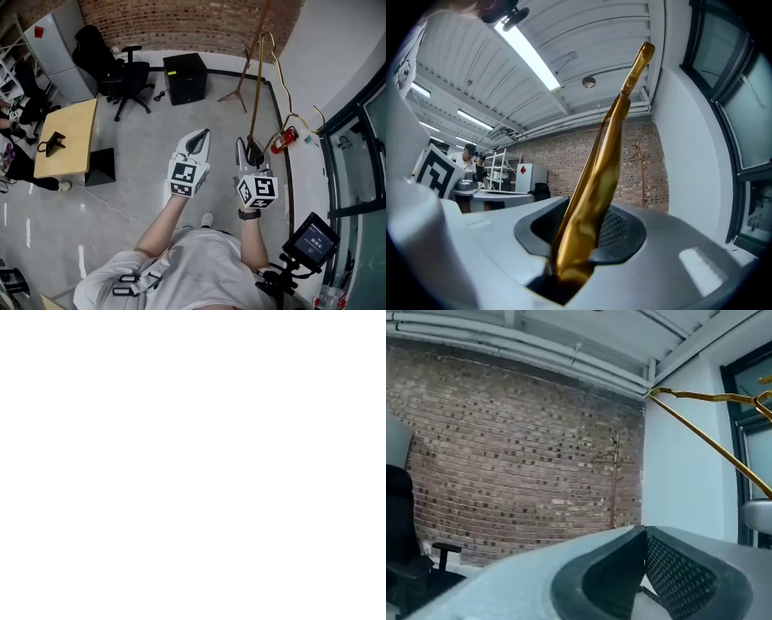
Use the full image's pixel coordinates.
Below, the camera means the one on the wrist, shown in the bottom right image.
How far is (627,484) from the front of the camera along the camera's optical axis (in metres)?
1.841

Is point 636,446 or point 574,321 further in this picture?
point 636,446

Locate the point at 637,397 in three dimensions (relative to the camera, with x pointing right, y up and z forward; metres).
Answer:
(0.744, 0.914, 2.027)

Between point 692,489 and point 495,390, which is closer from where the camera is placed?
point 692,489

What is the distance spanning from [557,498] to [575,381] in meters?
1.310

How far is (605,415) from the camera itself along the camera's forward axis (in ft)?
6.193

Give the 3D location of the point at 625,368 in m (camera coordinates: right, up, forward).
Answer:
(0.521, 1.212, 1.809)

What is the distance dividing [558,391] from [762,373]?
2102mm

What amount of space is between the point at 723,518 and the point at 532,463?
5.522ft

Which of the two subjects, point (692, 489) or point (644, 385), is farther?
point (644, 385)

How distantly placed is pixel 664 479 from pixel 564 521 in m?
1.078

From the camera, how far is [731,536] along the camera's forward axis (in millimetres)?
820

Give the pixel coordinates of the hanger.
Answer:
[730, 458]

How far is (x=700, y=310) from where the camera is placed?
806 millimetres

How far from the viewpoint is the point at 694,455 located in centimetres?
114.7

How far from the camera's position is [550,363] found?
1.644 meters

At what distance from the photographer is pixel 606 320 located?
4.236 ft

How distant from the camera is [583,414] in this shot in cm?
182.6
